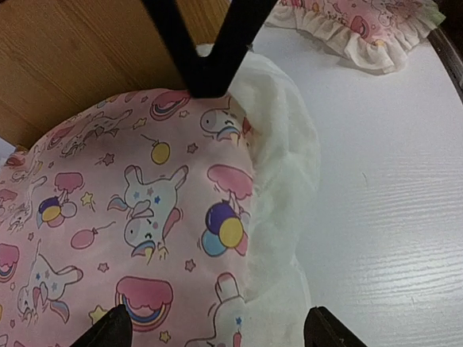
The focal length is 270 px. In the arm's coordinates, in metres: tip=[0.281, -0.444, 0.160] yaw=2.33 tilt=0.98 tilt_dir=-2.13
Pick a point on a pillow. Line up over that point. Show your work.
Pillow: at (373, 32)
Where the gripper would land: (243, 323)
Offset right in the picture: about 0.171 m
Offset up in the picture: about 0.305 m
Picture right, in the arm's axes = (cos(yaw), sin(yaw)) = (cos(2.33), sin(2.33)) = (-0.688, 0.725)
Picture up, in the arm's axes = (-sin(yaw), cos(yaw)) = (-0.725, -0.688)
Move = offset right * picture right + offset up * picture up = 0.171 * (-0.688, 0.725) + 0.305 * (-0.725, -0.688) = (-0.339, -0.086) m
Goal = tip + move = (0.281, -0.444) + (-0.339, -0.086) = (-0.058, -0.530) m
Distance to move = sqrt((-0.339)^2 + (-0.086)^2) = 0.350 m
Lined up before the move (within 0.02 m)? 0.350 >= 0.02, so no
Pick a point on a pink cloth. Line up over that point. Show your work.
Pink cloth: at (125, 209)
Where the gripper would land: (243, 323)
Offset right in the picture: about -0.067 m
Offset up in the picture: about 0.063 m
Picture right, in the arm's axes = (cos(yaw), sin(yaw)) = (cos(2.33), sin(2.33)) = (-0.688, 0.725)
Picture up, in the arm's axes = (-sin(yaw), cos(yaw)) = (-0.725, -0.688)
Move = offset right * picture right + offset up * picture up = -0.067 * (-0.688, 0.725) + 0.063 * (-0.725, -0.688) = (0.000, -0.092) m
Goal = tip + move = (0.281, -0.444) + (0.000, -0.092) = (0.281, -0.536) m
Distance to move = sqrt(0.000^2 + (-0.092)^2) = 0.092 m
Lined up before the move (within 0.02 m)? 0.092 >= 0.02, so no
